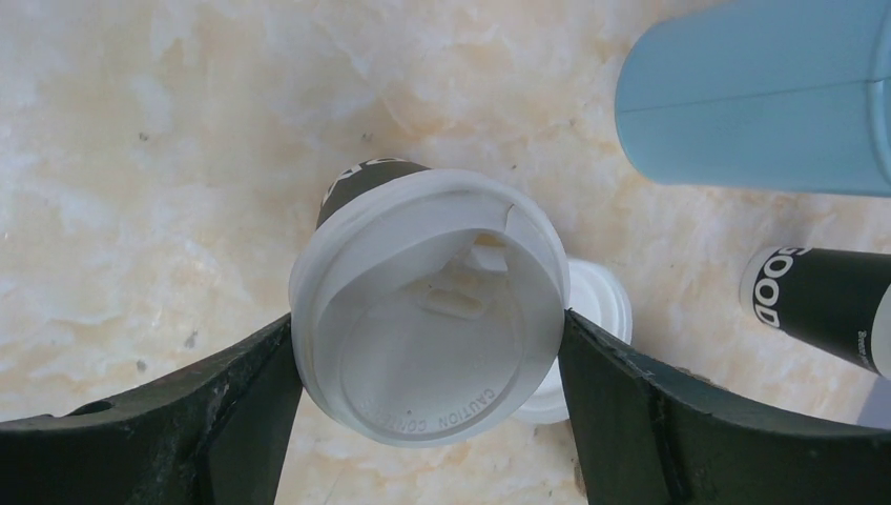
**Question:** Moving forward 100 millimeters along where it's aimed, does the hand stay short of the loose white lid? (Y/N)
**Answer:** N.

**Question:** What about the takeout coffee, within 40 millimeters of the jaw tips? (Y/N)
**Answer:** Y.

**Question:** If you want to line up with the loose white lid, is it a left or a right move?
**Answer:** Right.

